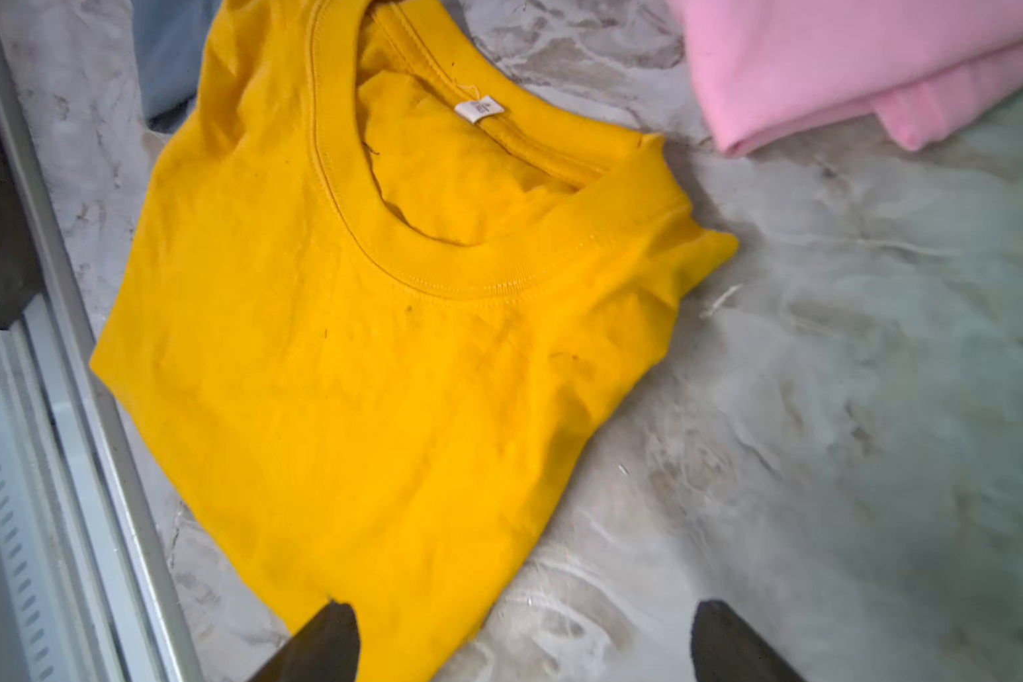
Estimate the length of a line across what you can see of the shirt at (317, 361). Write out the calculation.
Physical size ≈ 24.0 cm
Edges: (205, 527), (508, 81)
Apparent size = √((508 - 205)² + (527 - 81)²) = 539 px
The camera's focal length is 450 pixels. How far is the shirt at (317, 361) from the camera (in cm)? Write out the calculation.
Distance from the camera = focal length · physical size / apparent size = 450 · 24.0 / 539 = 20.0 cm
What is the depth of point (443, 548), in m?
0.173
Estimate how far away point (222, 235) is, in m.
0.225
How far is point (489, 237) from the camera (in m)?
0.172
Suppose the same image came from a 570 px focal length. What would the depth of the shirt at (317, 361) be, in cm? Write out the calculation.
Distance from the camera = focal length · physical size / apparent size = 570 · 24.0 / 539 = 25.4 cm
